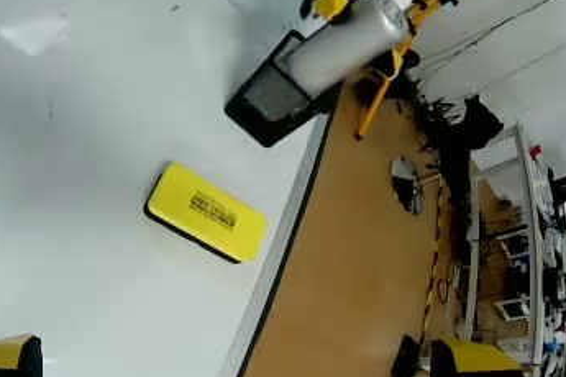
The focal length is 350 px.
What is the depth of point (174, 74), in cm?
36.4
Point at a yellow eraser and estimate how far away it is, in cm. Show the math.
Pixel: (186, 204)
Edges: (157, 186), (260, 246)
Size in pixels = √((260 - 157)² + (246 - 186)²) = 119 px
Real size ≈ 11.0 cm
Distance from the camera = focal length × real size / size in pixels = 350 × 11.0 / 119 = 32.4 cm
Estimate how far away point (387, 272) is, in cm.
168.1
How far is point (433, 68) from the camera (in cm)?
220.1
